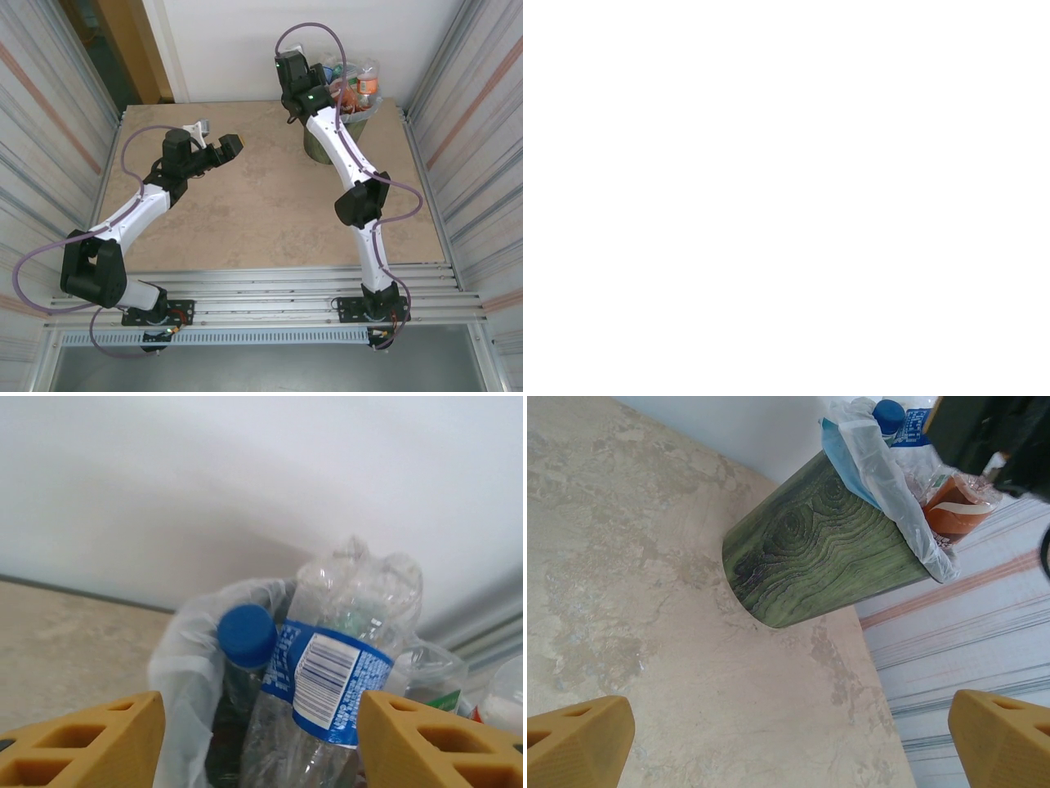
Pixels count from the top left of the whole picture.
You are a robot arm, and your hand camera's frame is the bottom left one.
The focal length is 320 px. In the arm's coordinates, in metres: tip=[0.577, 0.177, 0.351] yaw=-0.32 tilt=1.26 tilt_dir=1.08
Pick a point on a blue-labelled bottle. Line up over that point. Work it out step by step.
Blue-labelled bottle: pixel (335, 681)
Where the gripper would land: (190, 762)
Gap right in the image ≈ 0.045 m
Gap up in the image ≈ 0.026 m
Image right, in the arm's axes = (cos(yaw), sin(yaw)) = (cos(-0.32), sin(-0.32)) = (0.949, -0.315)
Image up, in the arm's axes = (-sin(yaw), cos(yaw)) = (0.315, 0.949)
Move = gap right × image right + gap up × image up = 0.045 × (0.949, -0.315) + 0.026 × (0.315, 0.949) = (0.051, 0.010) m
Target = tip + move = (0.577, 0.177) + (0.051, 0.010) = (0.628, 0.187) m
Length of the move = √(0.051² + 0.010²) = 0.052 m
Lined up before moving (within 0.02 m)? 0.052 ≥ 0.02, so no
